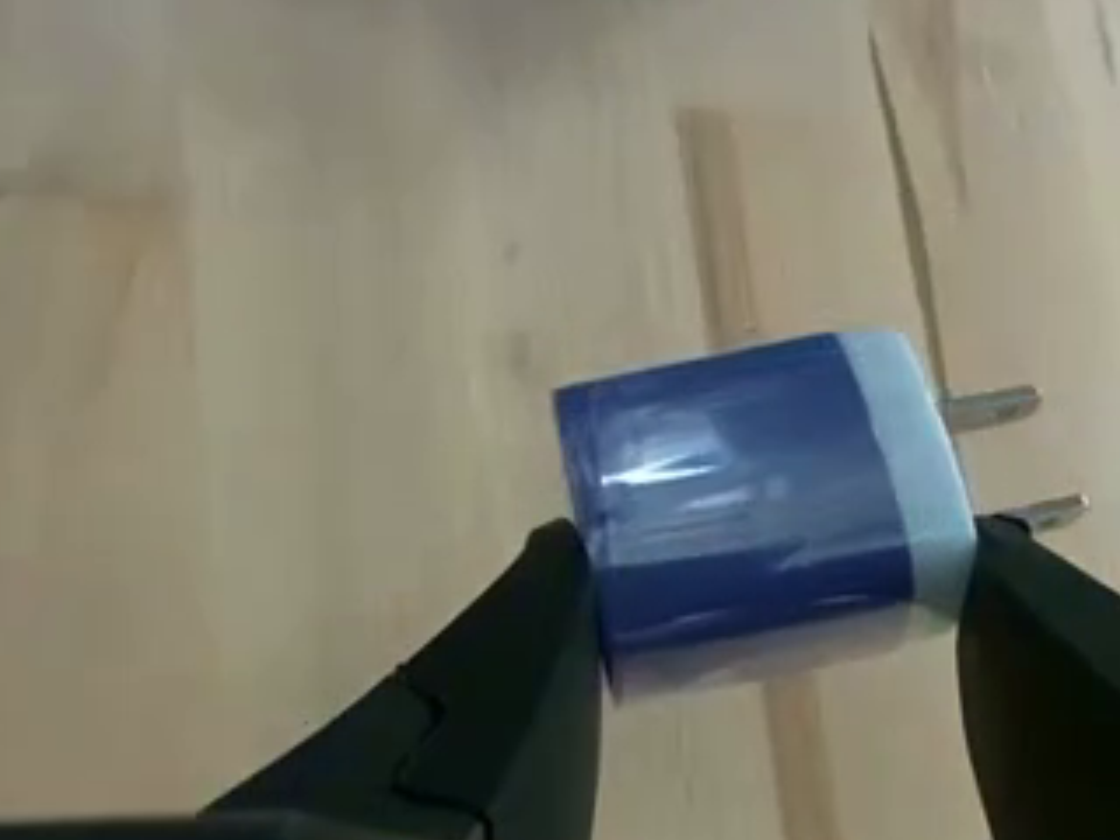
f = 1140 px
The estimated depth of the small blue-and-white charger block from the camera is 10.1 cm.
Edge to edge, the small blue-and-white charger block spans 3.3 cm.
